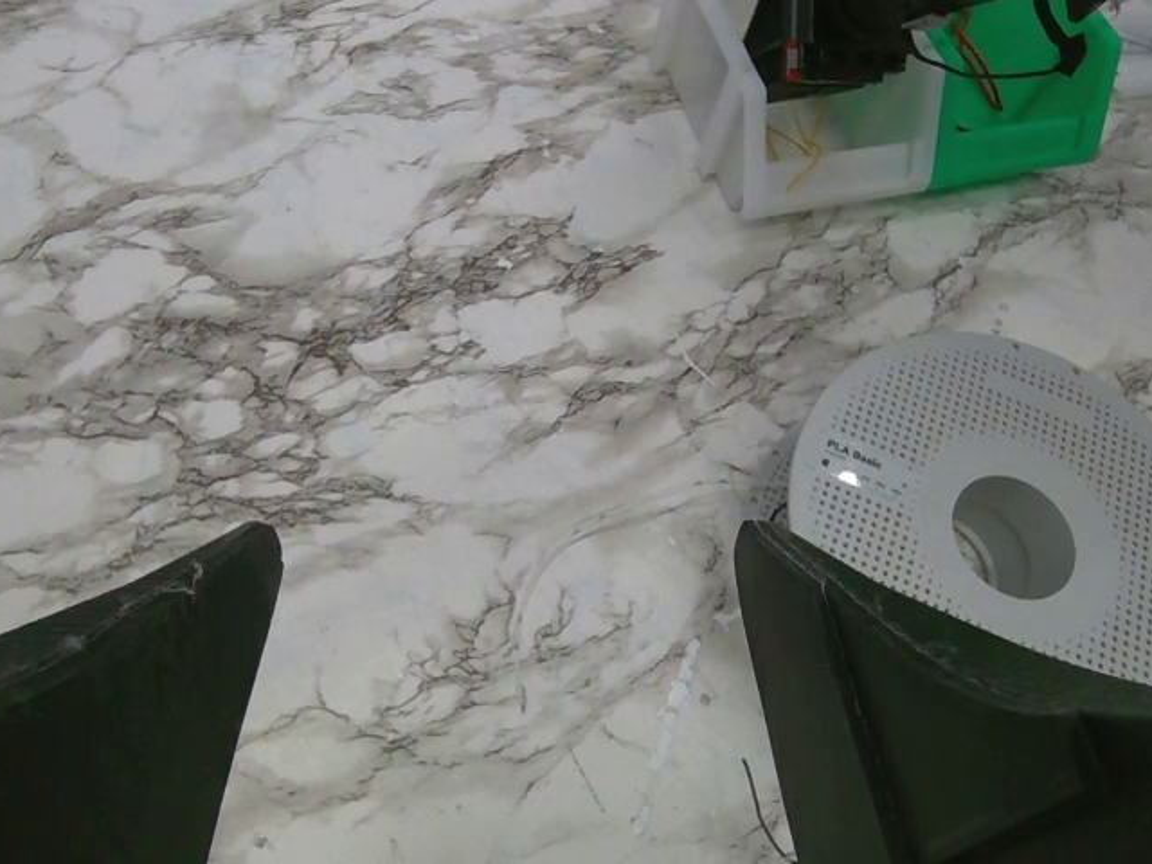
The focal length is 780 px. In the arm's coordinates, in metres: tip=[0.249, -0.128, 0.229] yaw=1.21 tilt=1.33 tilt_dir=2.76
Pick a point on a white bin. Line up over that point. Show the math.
White bin: at (877, 135)
Where the gripper would land: (479, 700)
Offset right in the picture ≈ 0.227 m
Offset up in the picture ≈ 0.320 m
Picture right, in the arm's axes = (cos(yaw), sin(yaw)) = (cos(1.21), sin(1.21)) = (0.353, 0.936)
Picture up, in the arm's axes = (-sin(yaw), cos(yaw)) = (-0.936, 0.353)
Move = offset right × picture right + offset up × picture up = 0.227 × (0.353, 0.936) + 0.320 × (-0.936, 0.353) = (-0.219, 0.325) m
New position = tip + move = (0.249, -0.128) + (-0.219, 0.325) = (0.030, 0.197) m
Distance to move = √((-0.219)² + 0.325²) = 0.392 m
Already lined up (within 0.02 m)? 0.392 ≥ 0.02, so no
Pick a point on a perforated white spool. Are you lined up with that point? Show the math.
Perforated white spool: at (958, 409)
Where the gripper would land: (479, 700)
Offset right in the picture ≈ 0.210 m
Offset up in the picture ≈ 0.118 m
Picture right, in the arm's axes = (cos(yaw), sin(yaw)) = (cos(1.21), sin(1.21)) = (0.353, 0.936)
Picture up, in the arm's axes = (-sin(yaw), cos(yaw)) = (-0.936, 0.353)
Move = offset right × picture right + offset up × picture up = 0.210 × (0.353, 0.936) + 0.118 × (-0.936, 0.353) = (-0.036, 0.238) m
New position = tip + move = (0.249, -0.128) + (-0.036, 0.238) = (0.213, 0.110) m
Distance to move = √((-0.036)² + 0.238²) = 0.241 m
Lined up (within 0.02 m)? 0.241 ≥ 0.02, so no
